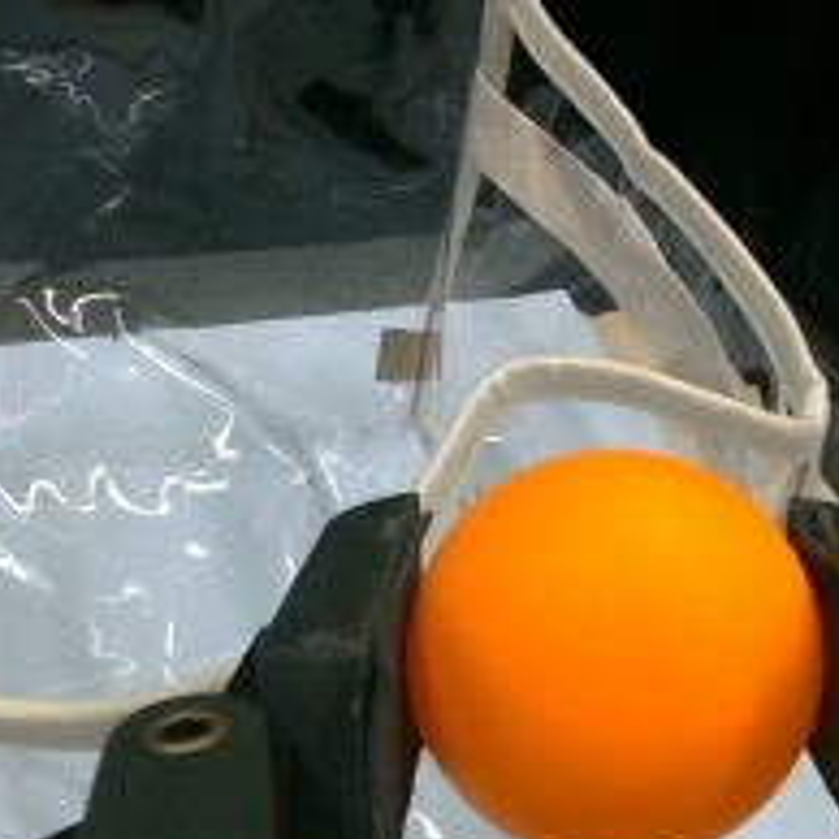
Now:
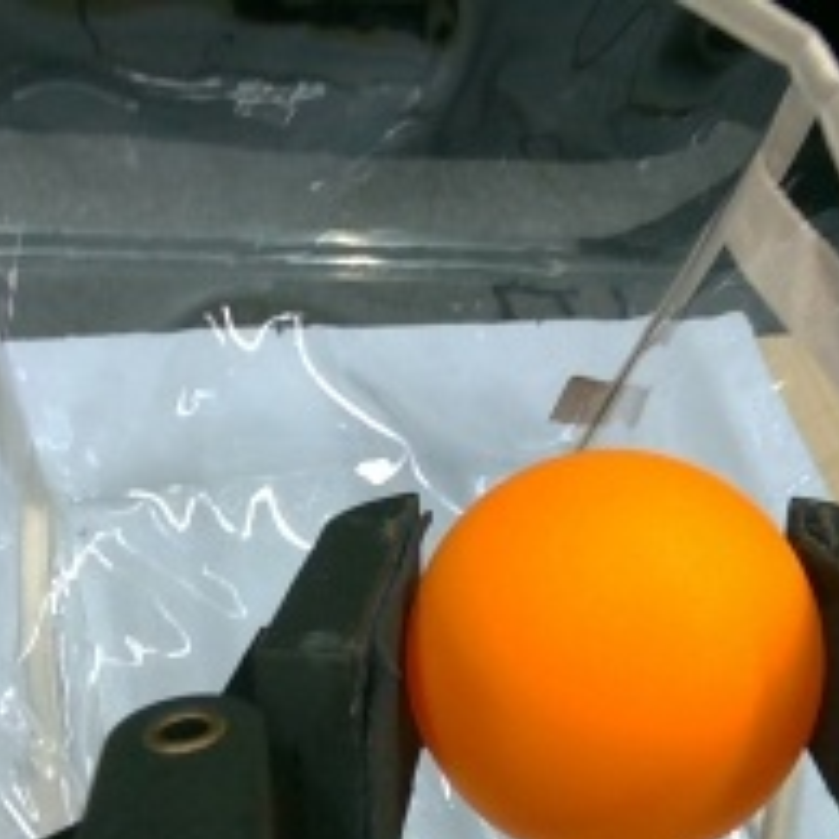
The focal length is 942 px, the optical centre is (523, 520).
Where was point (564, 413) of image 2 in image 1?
[387, 369]
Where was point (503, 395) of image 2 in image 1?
[333, 360]
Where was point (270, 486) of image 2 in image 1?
[107, 464]
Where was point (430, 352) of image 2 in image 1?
[264, 342]
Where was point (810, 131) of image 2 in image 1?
[514, 32]
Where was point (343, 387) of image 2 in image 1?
[176, 371]
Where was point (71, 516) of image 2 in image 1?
out of view
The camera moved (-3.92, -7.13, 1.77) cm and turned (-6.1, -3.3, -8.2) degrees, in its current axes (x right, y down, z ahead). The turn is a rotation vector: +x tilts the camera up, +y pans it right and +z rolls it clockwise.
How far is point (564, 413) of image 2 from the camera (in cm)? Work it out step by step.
In image 1: (387, 369)
Lens distortion: small
Without the rotation = (387, 369) rotated by (6.1, 3.3, 8.2) degrees = (470, 251)
Parallax in y = 251 − 413 = -162 px
Pixels from centre = 251 − 520 = -269 px
Depth = (focal length × move down − pixels from centre × move ahead) / parallax = (942 × (-7.13) − (-269) × 1.77) / (-162) = (-6716.46 − (-476.13)) / (-162) = -6240.33 / (-162) = 38.5 cm
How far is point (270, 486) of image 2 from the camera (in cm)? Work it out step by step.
In image 1: (107, 464)
Lens distortion: small
Without the rotation = (107, 464) rotated by (6.1, 3.3, 8.2) degrees = (184, 310)
Parallax in y = 310 − 486 = -176 px
Pixels from centre = 310 − 520 = -210 px
Depth = (focal length × move down − pixels from centre × move ahead) / parallax = (942 × (-7.13) − (-210) × 1.77) / (-176) = (-6716.46 − (-371.7)) / (-176) = -6344.76 / (-176) = 36.0 cm
